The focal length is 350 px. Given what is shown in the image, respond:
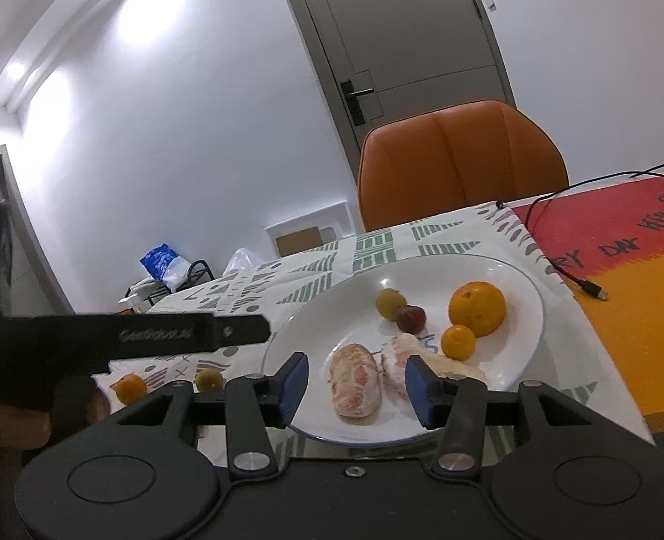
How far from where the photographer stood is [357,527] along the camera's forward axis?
0.134 ft

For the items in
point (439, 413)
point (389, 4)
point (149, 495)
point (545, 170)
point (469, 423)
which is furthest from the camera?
point (389, 4)

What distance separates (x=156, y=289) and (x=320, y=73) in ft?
5.185

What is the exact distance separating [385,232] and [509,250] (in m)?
0.232

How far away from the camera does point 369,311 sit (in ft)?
1.037

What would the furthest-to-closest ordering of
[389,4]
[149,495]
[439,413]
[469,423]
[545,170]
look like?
[389,4]
[545,170]
[439,413]
[469,423]
[149,495]

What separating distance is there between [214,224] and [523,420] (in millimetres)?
2008

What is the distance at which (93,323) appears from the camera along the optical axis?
112mm

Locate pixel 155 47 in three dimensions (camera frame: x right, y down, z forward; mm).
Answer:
(-1030, -1264, 1501)

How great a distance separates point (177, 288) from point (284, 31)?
4.987ft

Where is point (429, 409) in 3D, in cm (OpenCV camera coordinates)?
(2.7, 3.9, 8.9)

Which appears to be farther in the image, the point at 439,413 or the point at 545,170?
the point at 545,170

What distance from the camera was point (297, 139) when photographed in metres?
1.659

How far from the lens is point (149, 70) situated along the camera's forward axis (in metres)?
1.564

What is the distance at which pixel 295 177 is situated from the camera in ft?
5.706

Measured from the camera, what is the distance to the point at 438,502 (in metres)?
0.044

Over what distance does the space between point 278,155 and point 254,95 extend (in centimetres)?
34.9

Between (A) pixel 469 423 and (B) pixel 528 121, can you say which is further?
(B) pixel 528 121

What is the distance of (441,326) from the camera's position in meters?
0.268

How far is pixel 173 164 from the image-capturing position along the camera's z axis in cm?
179.2

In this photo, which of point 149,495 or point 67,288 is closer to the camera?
point 149,495

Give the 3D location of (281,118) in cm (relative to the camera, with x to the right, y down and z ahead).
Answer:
(-26.2, -75.6, 162.4)

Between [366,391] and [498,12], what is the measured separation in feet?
5.469
